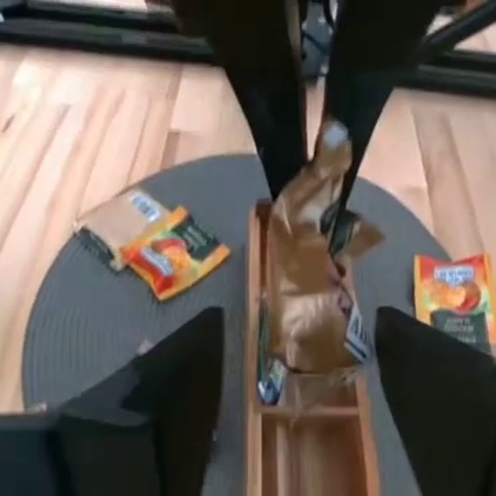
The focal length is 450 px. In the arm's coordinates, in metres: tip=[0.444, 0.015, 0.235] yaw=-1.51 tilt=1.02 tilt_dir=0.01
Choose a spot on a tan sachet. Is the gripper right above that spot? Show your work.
Tan sachet: pixel (320, 343)
Going straight down, the gripper lands at: (302, 329)
Gap right in the image ≈ 0.002 m
Gap up in the image ≈ -0.008 m
Image right, in the arm's axes = (cos(yaw), sin(yaw)) = (cos(-1.51), sin(-1.51)) = (0.061, -0.998)
Image up, in the arm's axes = (-sin(yaw), cos(yaw)) = (0.998, 0.061)
Move = gap right × image right + gap up × image up = 0.002 × (0.061, -0.998) + (-0.008) × (0.998, 0.061) = (-0.008, -0.002) m
Goal = tip + move = (0.444, 0.015) + (-0.008, -0.002) = (0.436, 0.013) m
Distance to move = √((-0.008)² + (-0.002)²) = 0.008 m
Lined up (within 0.02 m)? 0.008 < 0.02, so yes
